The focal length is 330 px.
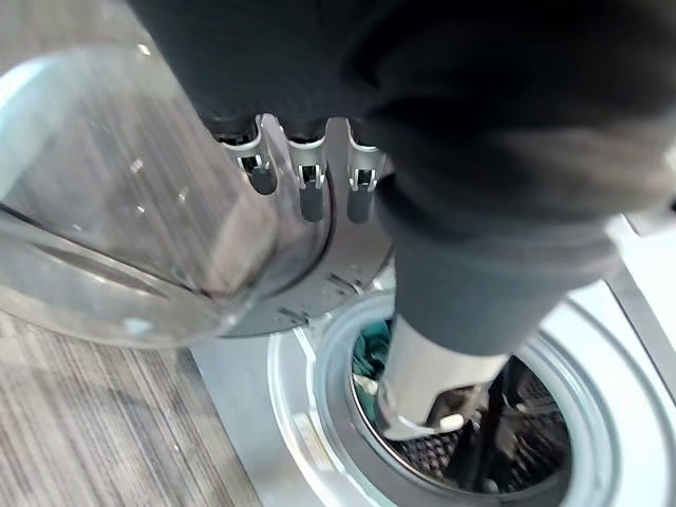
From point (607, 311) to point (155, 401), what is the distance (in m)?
0.629

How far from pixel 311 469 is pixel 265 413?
107mm

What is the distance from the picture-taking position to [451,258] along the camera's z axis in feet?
0.240

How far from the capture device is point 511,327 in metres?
0.085

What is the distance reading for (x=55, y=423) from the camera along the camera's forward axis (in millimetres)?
453

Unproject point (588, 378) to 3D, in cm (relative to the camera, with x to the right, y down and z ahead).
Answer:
(21.9, 9.5, 29.8)

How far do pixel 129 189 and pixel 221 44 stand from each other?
18.6 cm

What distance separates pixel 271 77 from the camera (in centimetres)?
7.0

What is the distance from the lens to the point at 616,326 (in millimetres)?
277

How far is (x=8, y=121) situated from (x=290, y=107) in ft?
0.812

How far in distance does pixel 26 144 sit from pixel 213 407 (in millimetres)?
525

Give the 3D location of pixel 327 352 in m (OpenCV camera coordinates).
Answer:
(-0.025, 0.112, 0.465)

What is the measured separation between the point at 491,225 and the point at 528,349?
1.001 feet

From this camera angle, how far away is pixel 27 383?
0.450m

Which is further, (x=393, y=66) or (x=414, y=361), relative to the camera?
(x=414, y=361)

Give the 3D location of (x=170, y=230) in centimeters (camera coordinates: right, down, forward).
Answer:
(-12.2, -3.0, 23.0)

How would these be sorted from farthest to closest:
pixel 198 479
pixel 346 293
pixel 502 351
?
pixel 198 479 → pixel 346 293 → pixel 502 351

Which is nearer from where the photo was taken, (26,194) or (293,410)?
(26,194)

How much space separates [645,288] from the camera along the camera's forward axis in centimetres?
26.2

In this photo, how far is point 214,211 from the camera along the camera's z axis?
0.722 ft

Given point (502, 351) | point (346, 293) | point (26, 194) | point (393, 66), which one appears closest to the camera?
point (393, 66)

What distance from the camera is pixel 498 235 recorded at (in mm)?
67

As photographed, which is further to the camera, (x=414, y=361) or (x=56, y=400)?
(x=56, y=400)
